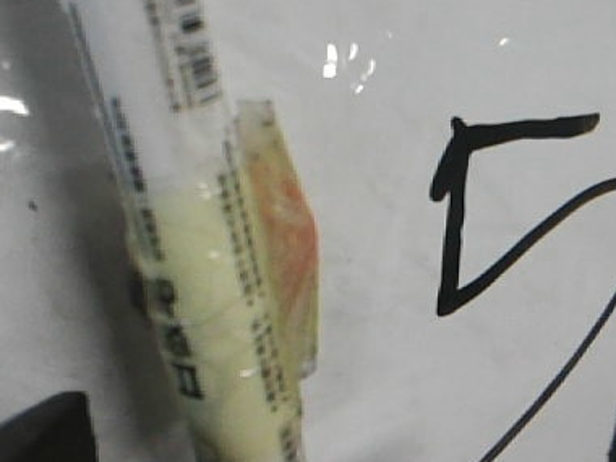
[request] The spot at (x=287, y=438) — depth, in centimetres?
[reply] Estimated at 10.8 centimetres.
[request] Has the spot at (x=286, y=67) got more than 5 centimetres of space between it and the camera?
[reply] Yes.
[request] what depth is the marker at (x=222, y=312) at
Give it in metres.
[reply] The camera is 0.095 metres from the marker at (x=222, y=312).
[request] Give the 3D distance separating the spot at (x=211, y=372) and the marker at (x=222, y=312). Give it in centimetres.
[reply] Best guess: 0.9 centimetres.
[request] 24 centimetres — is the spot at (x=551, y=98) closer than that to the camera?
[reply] Yes.
